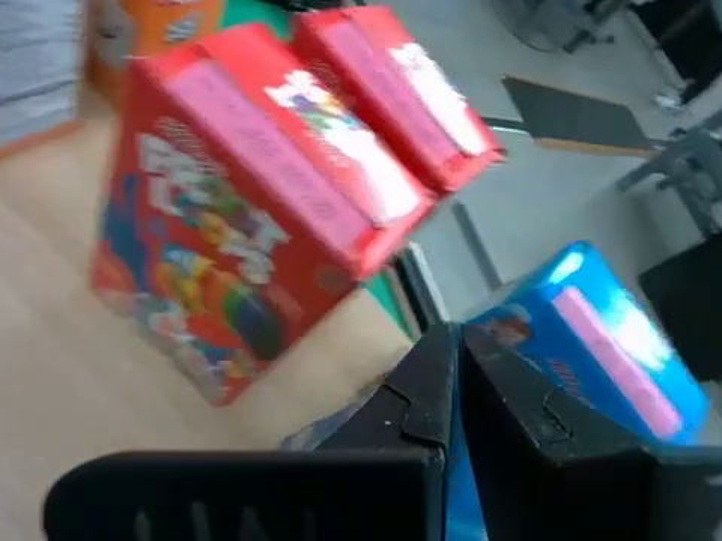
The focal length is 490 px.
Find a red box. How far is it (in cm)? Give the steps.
Position in the image: (265, 208)
Endpoints: (123, 103), (331, 307)
Apparent size = √((331 − 123)² + (307 − 103)²) = 291 px
Real size ≈ 6.9 cm
Distance = focal length × real size / apparent size = 490 × 6.9 / 291 = 11.6 cm
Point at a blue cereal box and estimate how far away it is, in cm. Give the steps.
Position in the image: (569, 317)
Endpoints: (524, 279), (708, 410)
Apparent size = √((708 − 524)² + (410 − 279)²) = 226 px
Real size ≈ 7.5 cm
Distance = focal length × real size / apparent size = 490 × 7.5 / 226 = 16.3 cm
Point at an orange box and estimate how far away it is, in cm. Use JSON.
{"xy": [11, 42], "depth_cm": 15.6}
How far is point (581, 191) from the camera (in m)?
2.50
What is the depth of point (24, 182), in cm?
19.4
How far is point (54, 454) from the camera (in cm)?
16.1
